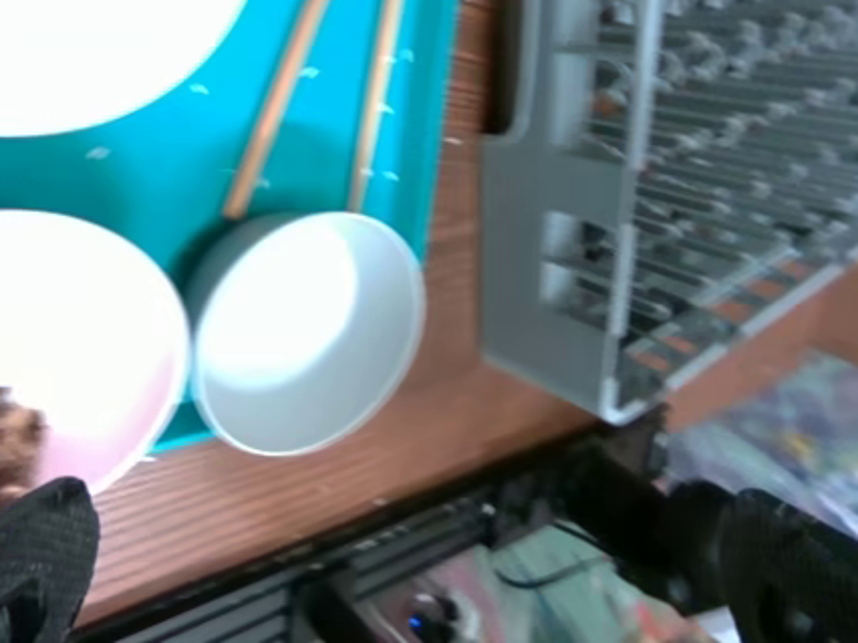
Prompt: Image-space vertical direction needed to move the pink bowl seen at [67, 303] onto the plate seen at [75, 9]: up or down?
Response: Up.

Prompt: Sideways direction to move the gripper away from the pink bowl seen at [67, 303]?
Response: Right.

Prompt: Based on this photo, does the plate seen at [75, 9] appear right of the end effector?
Response: No.

